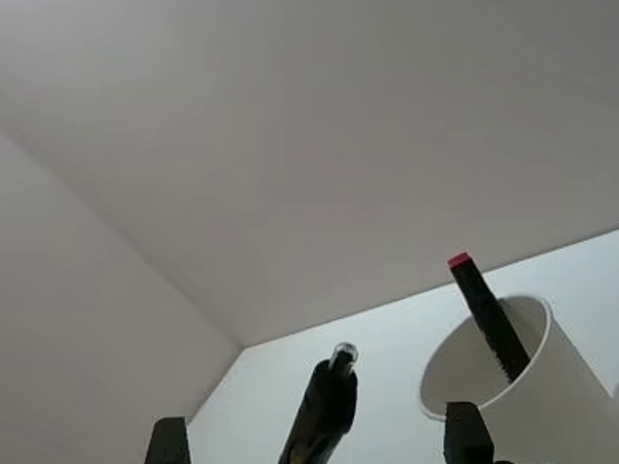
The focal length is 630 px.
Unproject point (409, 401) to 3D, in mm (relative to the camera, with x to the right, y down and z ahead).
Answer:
(94, 160, 588)

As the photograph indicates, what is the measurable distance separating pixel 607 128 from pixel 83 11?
20.32 inches

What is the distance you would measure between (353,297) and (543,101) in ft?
1.192

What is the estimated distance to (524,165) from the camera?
53.4 cm

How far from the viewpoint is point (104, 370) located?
0.862m

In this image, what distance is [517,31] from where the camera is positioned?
458mm

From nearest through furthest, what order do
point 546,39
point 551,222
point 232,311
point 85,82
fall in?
1. point 546,39
2. point 551,222
3. point 85,82
4. point 232,311

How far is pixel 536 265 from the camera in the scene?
589 millimetres

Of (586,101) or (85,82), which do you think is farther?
(85,82)

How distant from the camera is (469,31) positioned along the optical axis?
0.476 m

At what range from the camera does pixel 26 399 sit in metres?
0.793

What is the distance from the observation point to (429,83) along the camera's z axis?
0.527 metres

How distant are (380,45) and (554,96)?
0.145 meters

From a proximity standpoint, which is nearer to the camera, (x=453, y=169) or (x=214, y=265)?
(x=453, y=169)

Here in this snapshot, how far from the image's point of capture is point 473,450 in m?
0.161

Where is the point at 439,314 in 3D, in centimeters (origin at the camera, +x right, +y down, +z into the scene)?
(13.5, 8.7, 65.2)

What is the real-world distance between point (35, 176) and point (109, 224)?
120mm

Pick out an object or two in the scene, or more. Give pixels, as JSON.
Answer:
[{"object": "pen", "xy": [307, 445]}]
